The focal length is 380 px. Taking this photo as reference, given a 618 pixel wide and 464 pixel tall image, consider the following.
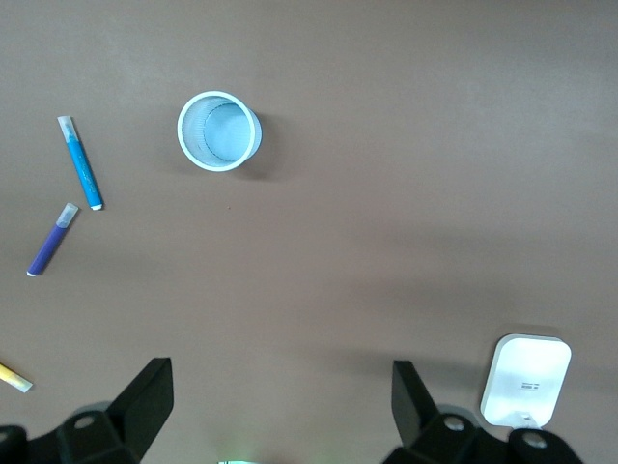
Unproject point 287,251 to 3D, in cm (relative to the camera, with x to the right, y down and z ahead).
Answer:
(-3.6, 2.8, 56.9)

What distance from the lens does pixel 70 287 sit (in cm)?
57.7

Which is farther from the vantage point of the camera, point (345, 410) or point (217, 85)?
point (345, 410)

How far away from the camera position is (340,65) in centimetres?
50.4

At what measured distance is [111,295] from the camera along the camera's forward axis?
0.58m

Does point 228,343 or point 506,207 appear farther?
point 228,343

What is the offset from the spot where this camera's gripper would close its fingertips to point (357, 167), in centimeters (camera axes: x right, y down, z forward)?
(7.8, -15.4, 37.5)

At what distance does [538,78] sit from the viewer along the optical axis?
512 mm

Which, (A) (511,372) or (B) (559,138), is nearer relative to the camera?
(B) (559,138)

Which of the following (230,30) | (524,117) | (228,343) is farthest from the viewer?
(228,343)

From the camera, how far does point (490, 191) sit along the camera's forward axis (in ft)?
1.81

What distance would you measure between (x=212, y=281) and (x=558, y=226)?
1.760 feet

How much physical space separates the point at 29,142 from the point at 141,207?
175mm

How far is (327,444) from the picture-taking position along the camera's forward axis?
25.85 inches

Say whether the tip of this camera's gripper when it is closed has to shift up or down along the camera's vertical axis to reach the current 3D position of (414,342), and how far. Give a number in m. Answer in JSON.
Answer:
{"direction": "down", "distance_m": 0.119}

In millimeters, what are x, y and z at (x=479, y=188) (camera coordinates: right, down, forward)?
(248, -66, 549)

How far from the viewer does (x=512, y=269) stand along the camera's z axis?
58.1 cm

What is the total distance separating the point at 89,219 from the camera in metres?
0.55

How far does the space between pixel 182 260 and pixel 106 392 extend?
277mm

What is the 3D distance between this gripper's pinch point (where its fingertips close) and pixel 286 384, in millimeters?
501

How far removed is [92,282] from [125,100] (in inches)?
11.06

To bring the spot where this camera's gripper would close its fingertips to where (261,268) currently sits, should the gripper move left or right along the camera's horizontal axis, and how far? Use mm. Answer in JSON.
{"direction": "left", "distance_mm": 66}

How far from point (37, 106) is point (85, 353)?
383 millimetres

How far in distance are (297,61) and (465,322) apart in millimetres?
473

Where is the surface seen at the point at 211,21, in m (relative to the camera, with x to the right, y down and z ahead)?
(-0.131, -0.279, 0.489)

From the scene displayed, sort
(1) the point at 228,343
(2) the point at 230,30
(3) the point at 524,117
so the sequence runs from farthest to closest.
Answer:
(1) the point at 228,343 → (3) the point at 524,117 → (2) the point at 230,30

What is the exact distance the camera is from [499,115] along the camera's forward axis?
0.52 meters
